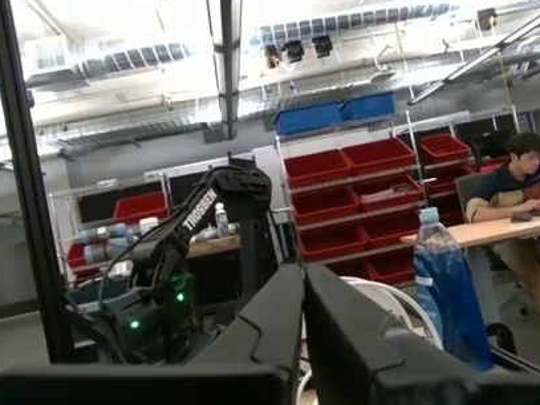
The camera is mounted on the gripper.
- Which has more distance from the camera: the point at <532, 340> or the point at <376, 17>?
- the point at <376, 17>
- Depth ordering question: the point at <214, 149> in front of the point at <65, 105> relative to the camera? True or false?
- false
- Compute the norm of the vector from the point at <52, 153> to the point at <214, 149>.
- around 6.1 feet
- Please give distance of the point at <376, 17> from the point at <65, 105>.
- around 10.5 feet
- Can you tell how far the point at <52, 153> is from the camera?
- around 15.7 feet
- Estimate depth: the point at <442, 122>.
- around 15.9 feet
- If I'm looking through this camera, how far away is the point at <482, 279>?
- around 8.0 feet
